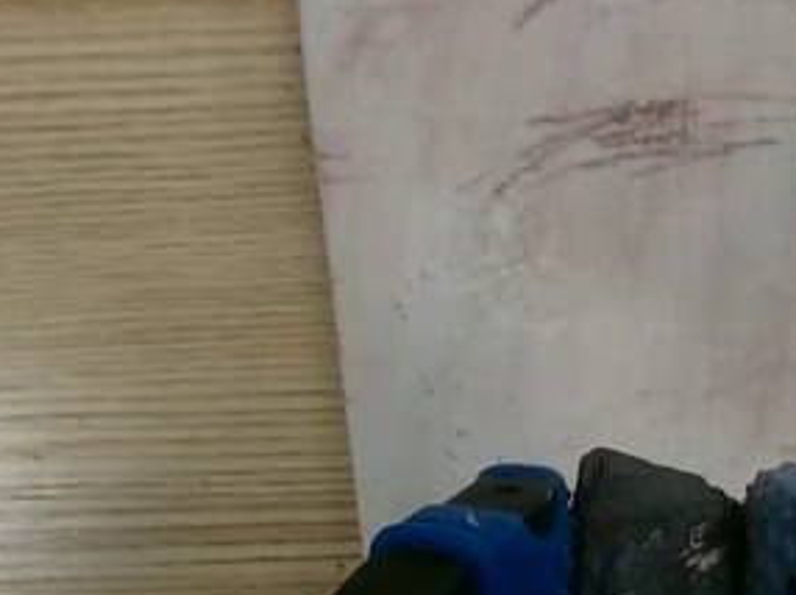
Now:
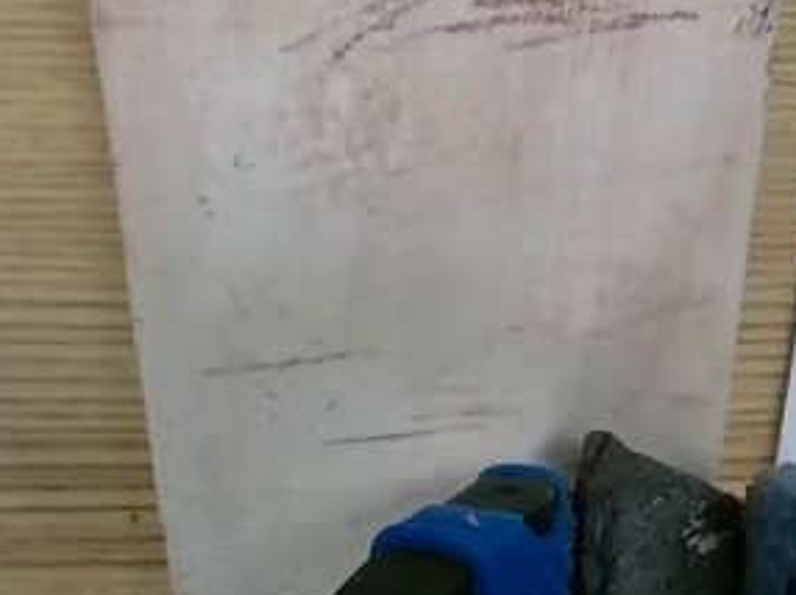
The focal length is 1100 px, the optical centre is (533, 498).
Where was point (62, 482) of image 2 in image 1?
[284, 536]
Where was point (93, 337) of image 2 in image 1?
[311, 419]
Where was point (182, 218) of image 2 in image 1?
[382, 320]
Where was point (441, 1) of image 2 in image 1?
[575, 146]
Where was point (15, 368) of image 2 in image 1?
[251, 445]
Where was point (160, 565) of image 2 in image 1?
out of view
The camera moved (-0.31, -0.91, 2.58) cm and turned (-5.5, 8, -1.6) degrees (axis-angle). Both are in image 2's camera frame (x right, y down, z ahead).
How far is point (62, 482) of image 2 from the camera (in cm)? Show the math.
Same point in image 1: (284, 536)
Lens distortion: small
Without the rotation = (284, 536) rotated by (5.5, -8, 1.6) degrees = (116, 420)
Shift in y = 420 - 482 = -62 px
Pixels from centre = 420 - 498 = -78 px
Depth = (focal length * move down - pixels from centre * move ahead) / shift = (1100 * (-0.91) - (-78) * 2.58) / (-62) = (-1001 - (-201.24)) / (-62) = -799.76 / (-62) = 12.9 cm
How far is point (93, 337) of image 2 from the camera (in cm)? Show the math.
Same point in image 1: (311, 419)
Lens distortion: small
Without the rotation = (311, 419) rotated by (5.5, -8, 1.6) degrees = (145, 298)
Shift in x = 145 - 93 = 52 px
Pixels from centre = 145 - 533 = -388 px
Depth = (focal length * move right - pixels from centre * move ahead) / shift = (1100 * (-0.31) - (-388) * 2.58) / 52 = (-341 - (-1001.04)) / 52 = 660.04 / 52 = 12.7 cm
